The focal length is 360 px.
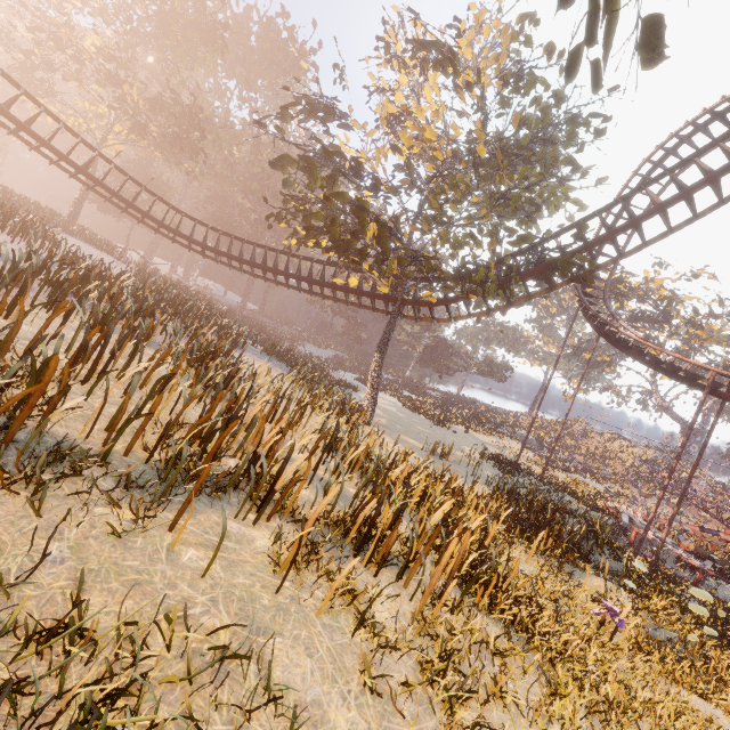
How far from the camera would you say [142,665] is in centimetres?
255

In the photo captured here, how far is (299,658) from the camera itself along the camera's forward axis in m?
3.33

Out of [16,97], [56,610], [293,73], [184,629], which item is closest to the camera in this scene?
[56,610]

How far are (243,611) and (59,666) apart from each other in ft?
5.51

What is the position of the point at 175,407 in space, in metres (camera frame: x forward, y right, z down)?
(7.36, -3.83, 0.86)

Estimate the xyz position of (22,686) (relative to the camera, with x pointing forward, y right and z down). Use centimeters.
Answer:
(197, -185, 174)

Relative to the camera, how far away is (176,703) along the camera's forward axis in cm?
245

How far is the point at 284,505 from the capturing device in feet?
18.1

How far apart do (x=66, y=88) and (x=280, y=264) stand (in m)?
39.6

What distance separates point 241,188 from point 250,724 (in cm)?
5884

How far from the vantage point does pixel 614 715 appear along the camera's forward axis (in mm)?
4840

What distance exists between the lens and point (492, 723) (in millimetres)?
3668

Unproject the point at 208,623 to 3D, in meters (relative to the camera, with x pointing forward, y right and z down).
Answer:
(3.16, -1.36, 2.24)

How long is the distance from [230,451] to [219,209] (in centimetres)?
5523

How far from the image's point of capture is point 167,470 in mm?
4605

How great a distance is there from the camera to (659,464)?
45.8 meters

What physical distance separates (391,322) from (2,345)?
638 inches

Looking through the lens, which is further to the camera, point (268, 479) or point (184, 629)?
point (268, 479)

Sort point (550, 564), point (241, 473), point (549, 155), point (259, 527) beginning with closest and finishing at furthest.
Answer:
point (259, 527)
point (241, 473)
point (550, 564)
point (549, 155)

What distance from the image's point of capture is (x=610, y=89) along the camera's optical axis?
14.5m

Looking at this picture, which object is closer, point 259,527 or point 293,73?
point 259,527

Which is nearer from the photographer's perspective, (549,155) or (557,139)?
(549,155)

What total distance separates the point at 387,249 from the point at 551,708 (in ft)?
45.8
